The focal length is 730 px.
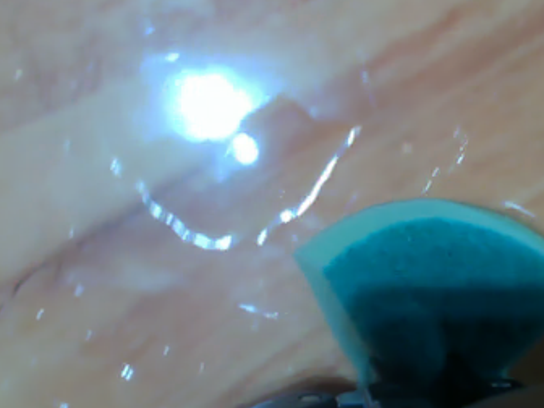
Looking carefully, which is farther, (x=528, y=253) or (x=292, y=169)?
(x=292, y=169)

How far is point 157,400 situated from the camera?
0.228 meters

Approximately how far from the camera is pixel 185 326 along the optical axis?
0.228 m

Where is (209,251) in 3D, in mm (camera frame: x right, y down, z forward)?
(-19, 15, 228)

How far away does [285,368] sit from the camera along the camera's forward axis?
227 mm

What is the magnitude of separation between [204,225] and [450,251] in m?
0.079

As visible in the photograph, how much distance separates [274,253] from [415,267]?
55 mm

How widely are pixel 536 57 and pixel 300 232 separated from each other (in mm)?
92

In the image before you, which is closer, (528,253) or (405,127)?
(528,253)

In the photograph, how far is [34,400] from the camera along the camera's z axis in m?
0.229

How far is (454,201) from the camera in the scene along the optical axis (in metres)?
0.227

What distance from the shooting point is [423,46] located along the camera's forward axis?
22.7 centimetres

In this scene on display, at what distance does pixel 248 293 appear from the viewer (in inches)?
8.97

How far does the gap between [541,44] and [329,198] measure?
82 millimetres

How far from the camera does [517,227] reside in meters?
0.211

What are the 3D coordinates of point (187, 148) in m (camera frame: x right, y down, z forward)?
(-0.026, -0.017, 0.229)

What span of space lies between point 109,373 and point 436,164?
12.1 cm

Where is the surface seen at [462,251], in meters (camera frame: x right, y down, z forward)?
(0.049, 0.012, 0.188)

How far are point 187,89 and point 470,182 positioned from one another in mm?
93

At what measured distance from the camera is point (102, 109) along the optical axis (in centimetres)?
23.0
